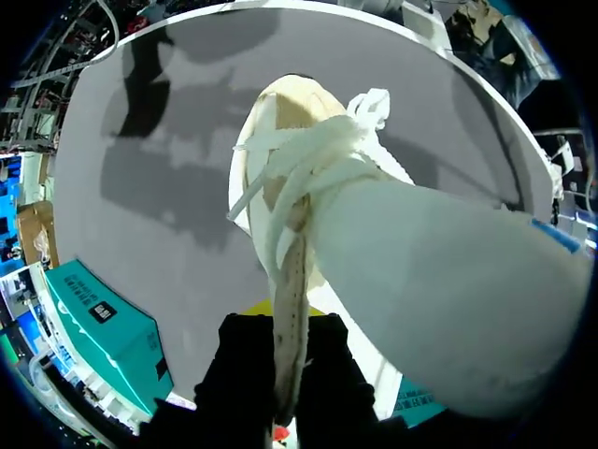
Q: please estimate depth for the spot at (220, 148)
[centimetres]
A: 22.9
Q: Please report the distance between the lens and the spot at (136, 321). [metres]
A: 0.261
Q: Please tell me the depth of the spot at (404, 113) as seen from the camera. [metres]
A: 0.202
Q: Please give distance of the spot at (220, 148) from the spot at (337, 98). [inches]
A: 6.3
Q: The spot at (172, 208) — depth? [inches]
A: 9.8
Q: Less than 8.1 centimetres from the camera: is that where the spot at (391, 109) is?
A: no
